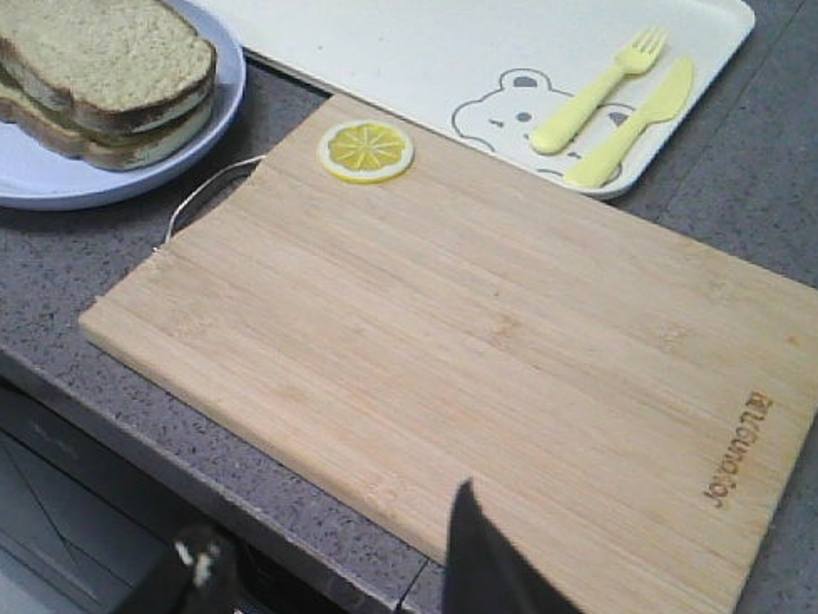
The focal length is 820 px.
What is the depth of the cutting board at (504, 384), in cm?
40.4
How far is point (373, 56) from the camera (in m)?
0.591
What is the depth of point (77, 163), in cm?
52.5
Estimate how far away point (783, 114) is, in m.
0.553
